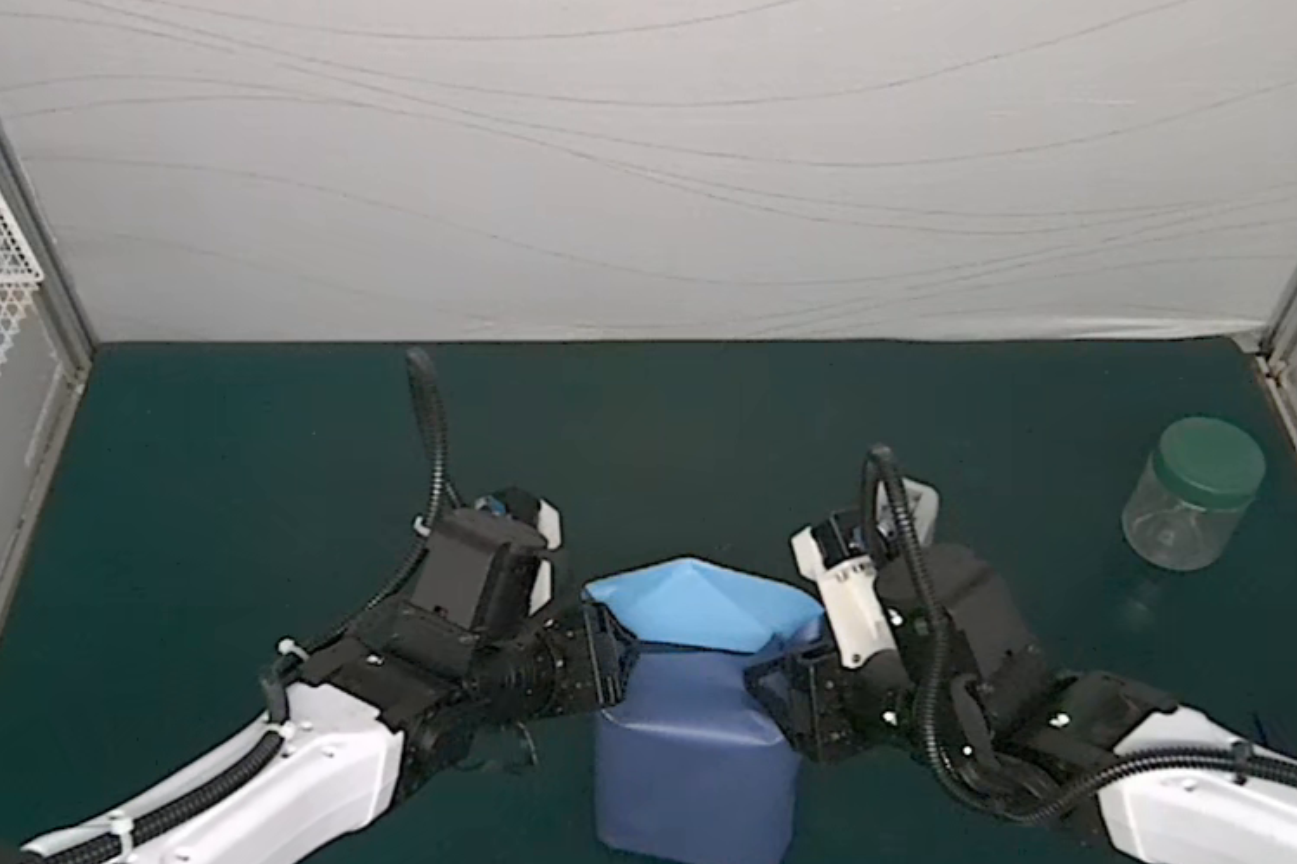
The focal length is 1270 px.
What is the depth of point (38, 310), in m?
1.203
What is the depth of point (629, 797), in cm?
88.8
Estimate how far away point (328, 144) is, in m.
1.102
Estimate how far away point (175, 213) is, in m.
1.150
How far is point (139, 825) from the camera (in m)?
0.484
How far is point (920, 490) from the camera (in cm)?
108.0
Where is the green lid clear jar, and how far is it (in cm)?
(1188, 508), 102.7 cm
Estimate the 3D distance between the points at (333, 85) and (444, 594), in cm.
55.6
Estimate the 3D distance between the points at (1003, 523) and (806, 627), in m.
0.343
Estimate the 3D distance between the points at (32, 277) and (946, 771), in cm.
64.7
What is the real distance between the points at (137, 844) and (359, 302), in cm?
81.2
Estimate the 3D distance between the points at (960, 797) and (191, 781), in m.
0.377
